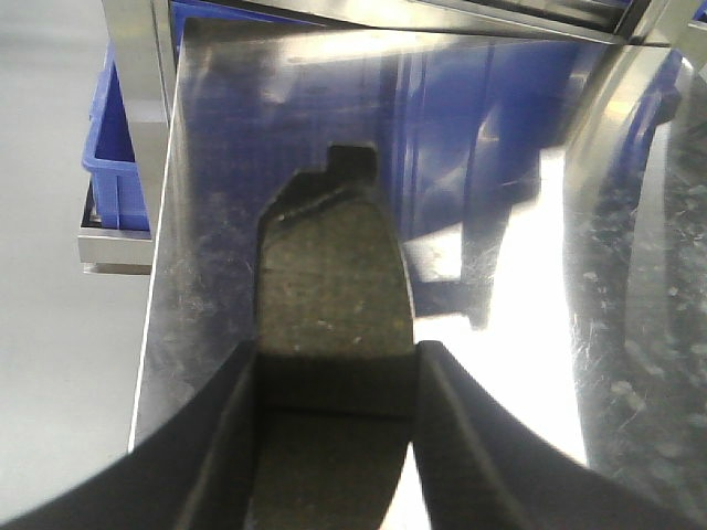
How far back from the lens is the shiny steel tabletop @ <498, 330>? about 369mm
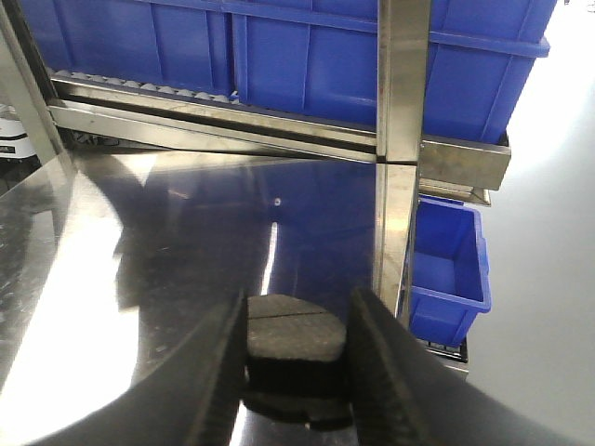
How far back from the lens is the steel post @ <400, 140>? about 658mm
